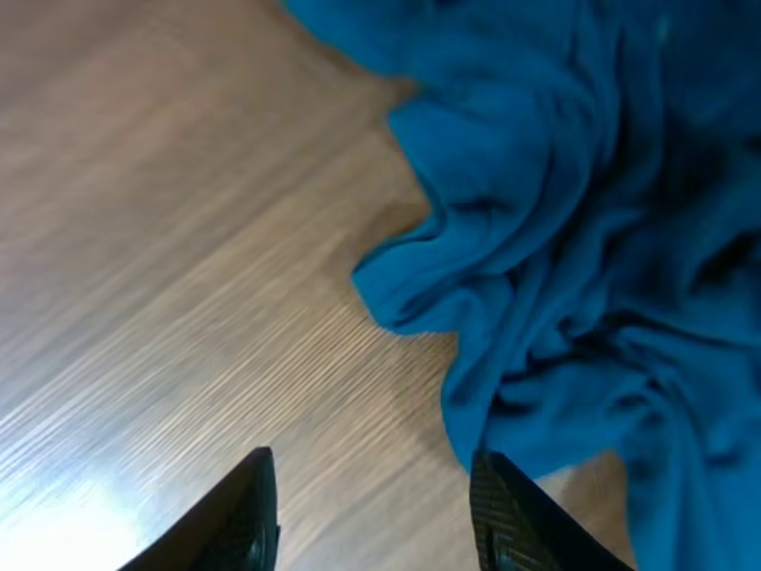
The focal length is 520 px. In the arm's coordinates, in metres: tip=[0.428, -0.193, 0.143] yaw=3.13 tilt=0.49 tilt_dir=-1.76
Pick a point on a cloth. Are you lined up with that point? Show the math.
Cloth: pixel (649, 140)
Going straight down, the gripper lands at: (356, 369)
Error right in the image ~ 0.150 m
Error up in the image ~ 0.118 m
Image right, in the arm's axes = (cos(yaw), sin(yaw)) = (cos(3.13), sin(3.13)) = (-1.000, 0.012)
Image up, in the arm's axes = (-sin(yaw), cos(yaw)) = (-0.012, -1.000)
Move = error right * image right + error up * image up = 0.150 * (-1.000, 0.012) + 0.118 * (-0.012, -1.000) = (-0.151, -0.116) m
Target = tip + move = (0.428, -0.193) + (-0.151, -0.116) = (0.277, -0.309) m
Distance to move = sqrt((-0.151)**2 + (-0.116)**2) = 0.190 m
Lined up (within 0.02 m)? 0.190 >= 0.02, so no
